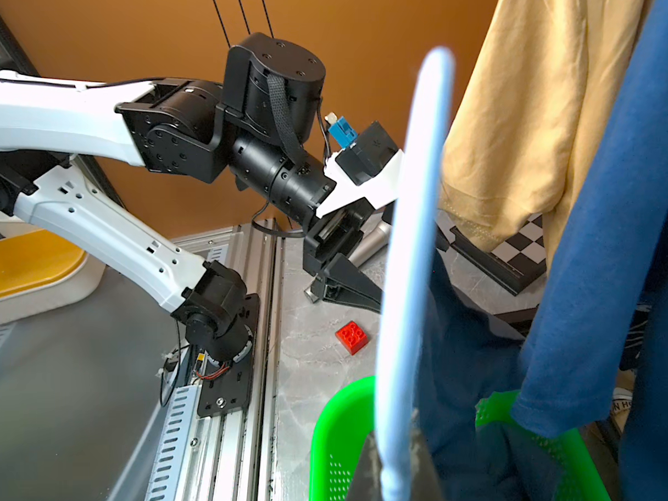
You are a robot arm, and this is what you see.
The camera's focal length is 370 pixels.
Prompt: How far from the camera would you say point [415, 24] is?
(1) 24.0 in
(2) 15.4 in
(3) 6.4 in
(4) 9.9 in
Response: (1)

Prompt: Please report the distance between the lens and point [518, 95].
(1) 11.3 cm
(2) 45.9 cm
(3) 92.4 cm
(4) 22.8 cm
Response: (4)

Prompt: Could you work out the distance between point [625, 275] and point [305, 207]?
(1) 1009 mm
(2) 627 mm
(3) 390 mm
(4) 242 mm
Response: (4)

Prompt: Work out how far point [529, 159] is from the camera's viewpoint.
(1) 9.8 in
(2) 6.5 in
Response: (1)

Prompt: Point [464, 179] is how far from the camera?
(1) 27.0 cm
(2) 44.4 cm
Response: (1)

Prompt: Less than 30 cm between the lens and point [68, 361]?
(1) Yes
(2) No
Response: (2)

